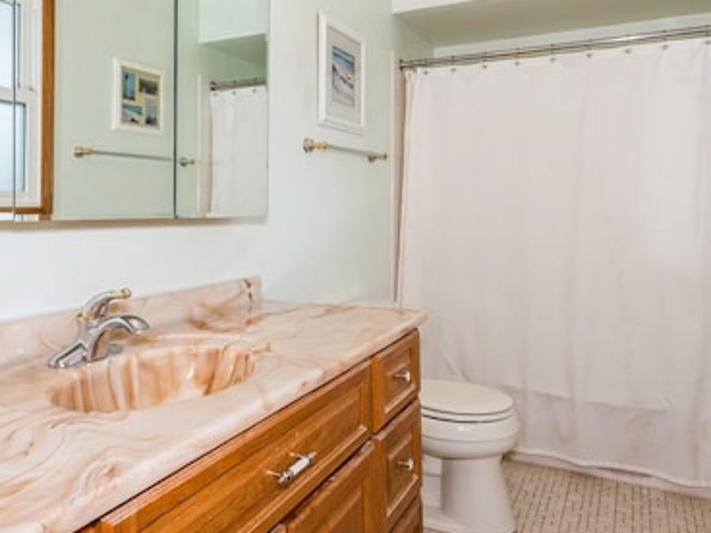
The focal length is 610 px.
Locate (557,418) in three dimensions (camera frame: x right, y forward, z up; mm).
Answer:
(850, 2755, -636)

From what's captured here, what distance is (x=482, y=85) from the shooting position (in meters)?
2.75

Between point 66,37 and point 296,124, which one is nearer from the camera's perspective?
point 66,37

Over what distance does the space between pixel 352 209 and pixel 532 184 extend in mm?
822

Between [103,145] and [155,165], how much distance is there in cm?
17

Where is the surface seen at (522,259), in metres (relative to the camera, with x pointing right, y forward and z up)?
(0.72, 2.75, 0.04)

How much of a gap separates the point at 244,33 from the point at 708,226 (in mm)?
1918

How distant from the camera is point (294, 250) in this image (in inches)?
81.1

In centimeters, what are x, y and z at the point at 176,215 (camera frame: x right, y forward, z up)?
(-46, 151, 13)

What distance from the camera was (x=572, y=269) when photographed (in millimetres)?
2673

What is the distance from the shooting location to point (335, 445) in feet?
3.96

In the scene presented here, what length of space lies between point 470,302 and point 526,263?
0.30m

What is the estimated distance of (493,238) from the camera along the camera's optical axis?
2.78 m

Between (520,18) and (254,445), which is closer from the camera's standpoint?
(254,445)

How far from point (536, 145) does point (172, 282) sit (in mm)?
1816

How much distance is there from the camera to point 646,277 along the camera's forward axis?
2571 millimetres

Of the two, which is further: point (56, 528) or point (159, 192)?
point (159, 192)

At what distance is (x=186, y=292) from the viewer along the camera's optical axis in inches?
59.5

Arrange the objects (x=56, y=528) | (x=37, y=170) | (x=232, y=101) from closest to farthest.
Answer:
(x=56, y=528)
(x=37, y=170)
(x=232, y=101)

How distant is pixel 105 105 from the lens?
1295 millimetres

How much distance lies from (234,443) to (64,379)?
0.36 meters

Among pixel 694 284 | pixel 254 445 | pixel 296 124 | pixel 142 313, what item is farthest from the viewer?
pixel 694 284

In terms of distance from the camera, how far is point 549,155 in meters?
2.69
